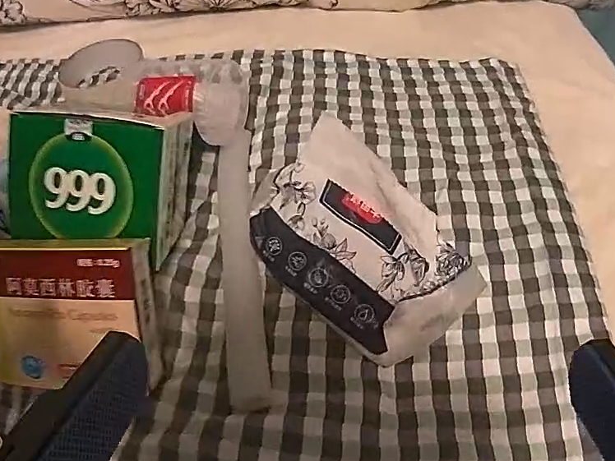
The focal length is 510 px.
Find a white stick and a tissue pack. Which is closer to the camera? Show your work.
White stick: pixel (243, 265), depth ≈ 29.5 cm
Tissue pack: pixel (362, 249), depth ≈ 26.4 cm
Depths: 26.4 < 29.5
Closer: tissue pack
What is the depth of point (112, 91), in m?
0.352
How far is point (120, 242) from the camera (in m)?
0.216
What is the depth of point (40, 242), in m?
0.210
